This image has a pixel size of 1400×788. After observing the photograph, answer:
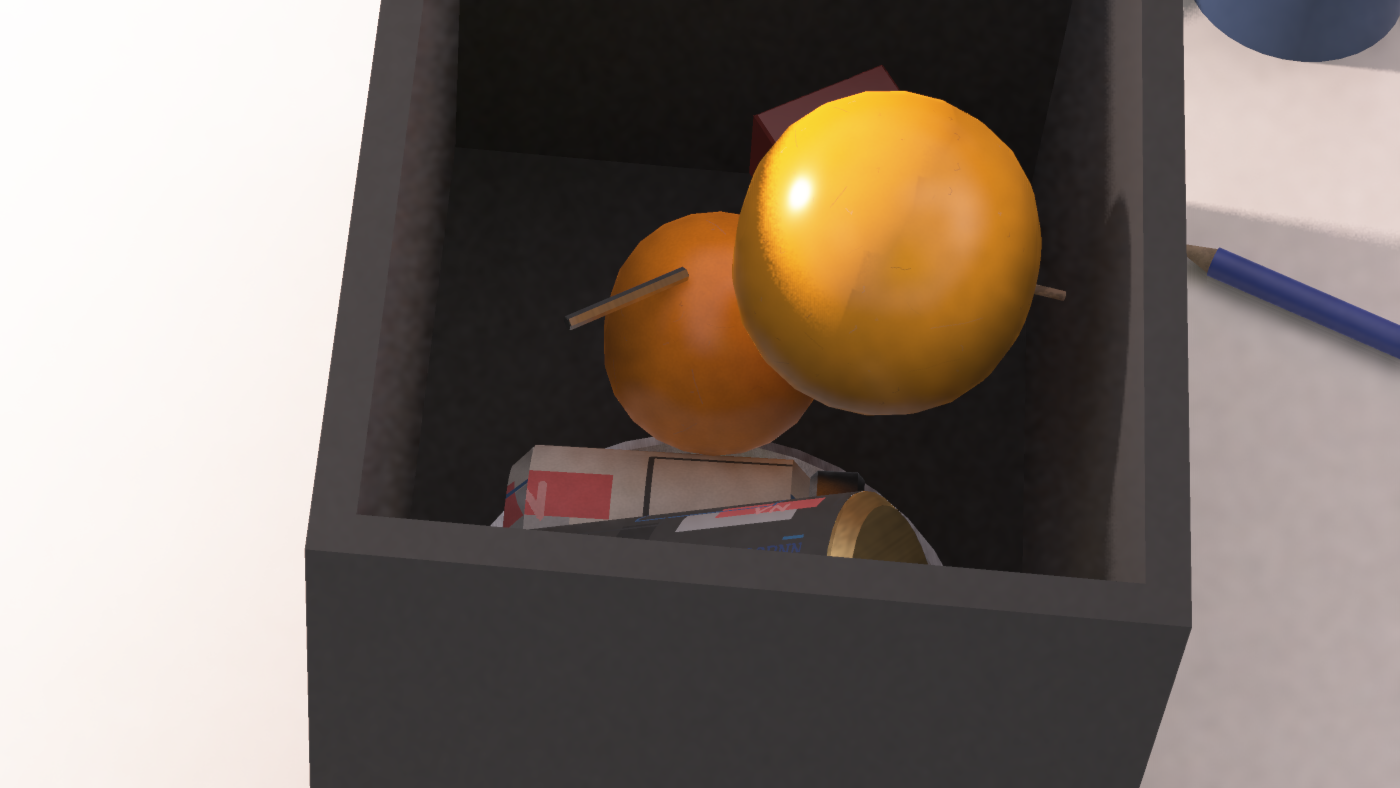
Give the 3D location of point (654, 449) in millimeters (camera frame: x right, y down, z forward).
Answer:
(-13, 16, 1143)

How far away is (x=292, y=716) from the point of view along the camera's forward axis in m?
1.11

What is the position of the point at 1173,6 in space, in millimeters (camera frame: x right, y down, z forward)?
(119, -97, 997)

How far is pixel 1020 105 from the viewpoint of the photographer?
3.931 ft

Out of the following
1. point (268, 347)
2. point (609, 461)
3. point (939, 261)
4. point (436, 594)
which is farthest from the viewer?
point (268, 347)

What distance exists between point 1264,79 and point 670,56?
208 mm

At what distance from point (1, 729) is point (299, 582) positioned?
9.5 cm

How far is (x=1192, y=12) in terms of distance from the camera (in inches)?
50.70

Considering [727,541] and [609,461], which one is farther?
[609,461]

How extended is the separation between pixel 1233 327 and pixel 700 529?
28.1 centimetres

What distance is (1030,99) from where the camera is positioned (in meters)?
1.20

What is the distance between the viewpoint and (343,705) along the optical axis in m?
0.94

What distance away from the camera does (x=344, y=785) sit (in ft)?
3.19

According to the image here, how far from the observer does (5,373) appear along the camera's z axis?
1.17 m

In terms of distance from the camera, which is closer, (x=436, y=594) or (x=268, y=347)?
(x=436, y=594)

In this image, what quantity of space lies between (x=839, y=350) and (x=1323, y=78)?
355 mm

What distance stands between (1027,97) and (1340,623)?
184 millimetres

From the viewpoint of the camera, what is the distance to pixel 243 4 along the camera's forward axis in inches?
49.67

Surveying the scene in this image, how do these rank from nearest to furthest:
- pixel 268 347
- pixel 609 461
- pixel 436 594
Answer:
pixel 436 594, pixel 609 461, pixel 268 347

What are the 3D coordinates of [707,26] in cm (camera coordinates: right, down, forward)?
(0.2, -10.9, 117.7)

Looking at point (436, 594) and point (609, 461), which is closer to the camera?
point (436, 594)

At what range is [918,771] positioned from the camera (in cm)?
95.2

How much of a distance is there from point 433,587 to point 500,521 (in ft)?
0.75
